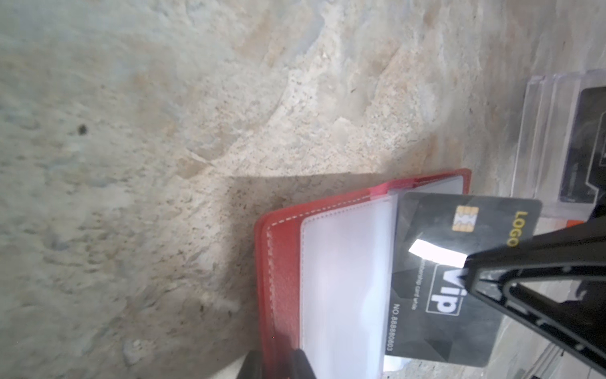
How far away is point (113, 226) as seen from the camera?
0.207 feet

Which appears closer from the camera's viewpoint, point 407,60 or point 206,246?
point 206,246

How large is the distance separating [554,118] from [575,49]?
11.2 cm

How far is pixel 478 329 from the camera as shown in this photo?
0.485 ft

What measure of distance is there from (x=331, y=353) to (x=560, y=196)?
0.25 metres

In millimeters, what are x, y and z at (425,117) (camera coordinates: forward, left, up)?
(150, -63, 34)

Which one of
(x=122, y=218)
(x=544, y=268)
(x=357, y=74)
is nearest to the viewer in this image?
(x=122, y=218)

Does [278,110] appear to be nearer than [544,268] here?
Yes

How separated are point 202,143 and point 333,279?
0.248ft

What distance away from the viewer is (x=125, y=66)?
6.2 centimetres

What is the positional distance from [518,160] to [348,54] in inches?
8.80

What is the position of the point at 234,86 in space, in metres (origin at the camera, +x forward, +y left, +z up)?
(0.080, 0.021, 0.028)

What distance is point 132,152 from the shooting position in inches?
2.54

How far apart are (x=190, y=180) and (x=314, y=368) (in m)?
0.10

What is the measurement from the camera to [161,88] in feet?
0.22

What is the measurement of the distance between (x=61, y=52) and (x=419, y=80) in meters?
0.14

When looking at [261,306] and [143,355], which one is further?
[261,306]

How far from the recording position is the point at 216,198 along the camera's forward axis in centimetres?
8.0

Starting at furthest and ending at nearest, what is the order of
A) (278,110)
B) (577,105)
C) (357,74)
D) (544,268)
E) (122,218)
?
(577,105) → (544,268) → (357,74) → (278,110) → (122,218)

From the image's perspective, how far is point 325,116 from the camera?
0.343 feet

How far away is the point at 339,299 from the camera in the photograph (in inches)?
4.71

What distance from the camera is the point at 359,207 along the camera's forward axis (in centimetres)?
12.0

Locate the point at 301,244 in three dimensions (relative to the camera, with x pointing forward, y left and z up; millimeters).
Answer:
(100, 1, -20)
